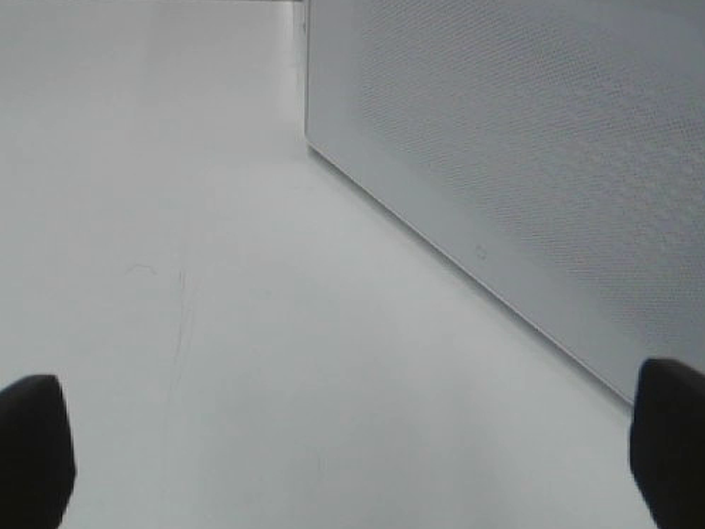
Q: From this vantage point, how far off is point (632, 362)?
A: I'd say 0.386 metres.
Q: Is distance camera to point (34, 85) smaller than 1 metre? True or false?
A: true
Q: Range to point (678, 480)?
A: It's 0.109 metres away.
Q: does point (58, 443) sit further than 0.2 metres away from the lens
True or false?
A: false
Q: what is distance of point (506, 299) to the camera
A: About 0.449 metres from the camera.
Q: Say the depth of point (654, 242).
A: 0.333 metres or so.
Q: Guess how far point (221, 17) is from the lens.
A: Looks like 0.665 metres.
